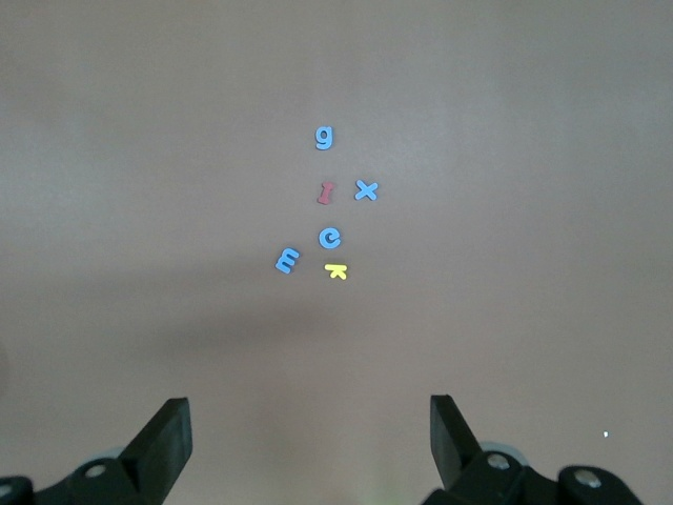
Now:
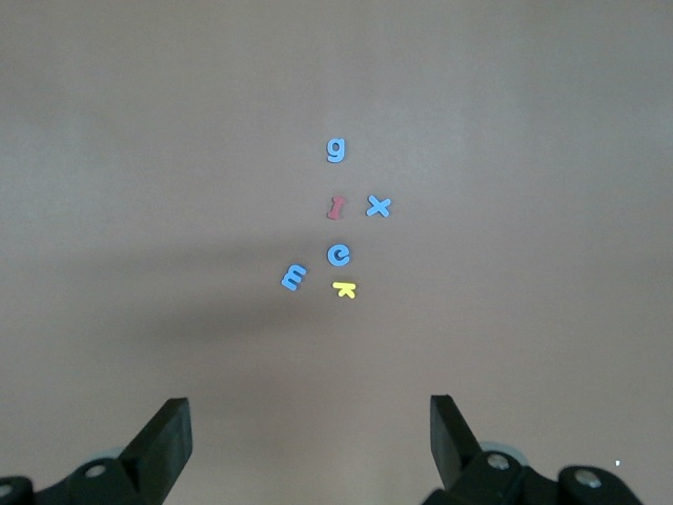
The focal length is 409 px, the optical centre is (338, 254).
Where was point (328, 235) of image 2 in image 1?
[319, 219]
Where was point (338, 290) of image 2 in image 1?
[330, 272]
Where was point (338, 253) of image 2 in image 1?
[328, 236]
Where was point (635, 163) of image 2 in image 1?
[611, 142]
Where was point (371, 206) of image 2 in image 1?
[359, 190]
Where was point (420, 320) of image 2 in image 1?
[409, 299]
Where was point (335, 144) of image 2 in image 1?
[323, 132]
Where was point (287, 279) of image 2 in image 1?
[281, 262]
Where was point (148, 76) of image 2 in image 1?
[145, 72]
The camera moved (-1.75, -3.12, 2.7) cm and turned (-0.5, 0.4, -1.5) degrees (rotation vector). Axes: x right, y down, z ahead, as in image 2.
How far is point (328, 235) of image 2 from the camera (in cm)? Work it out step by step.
Same point in image 1: (319, 219)
Lens distortion: small
With the camera's turn undone = (319, 219) rotated by (0.5, -0.4, 1.5) degrees = (317, 215)
Disparity in y = 215 - 235 = -20 px
Pixels from centre = 215 - 254 = -39 px
Depth = (focal length * move down - pixels from centre * move ahead) / disparity = (409 * (-3.12) - (-39) * 2.7) / (-20) = (-1276.08 - (-105.3)) / (-20) = -1170.78 / (-20) = 58.5 cm
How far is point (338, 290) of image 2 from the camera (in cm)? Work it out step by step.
Same point in image 1: (330, 272)
Lens distortion: small
With the camera's turn undone = (330, 272) rotated by (0.5, -0.4, 1.5) degrees = (327, 268)
Disparity in y = 268 - 290 = -22 px
Pixels from centre = 268 - 254 = 14 px
Depth = (focal length * move down - pixels from centre * move ahead) / disparity = (409 * (-3.12) - 14 * 2.7) / (-22) = (-1276.08 - 37.8) / (-22) = -1313.88 / (-22) = 59.7 cm
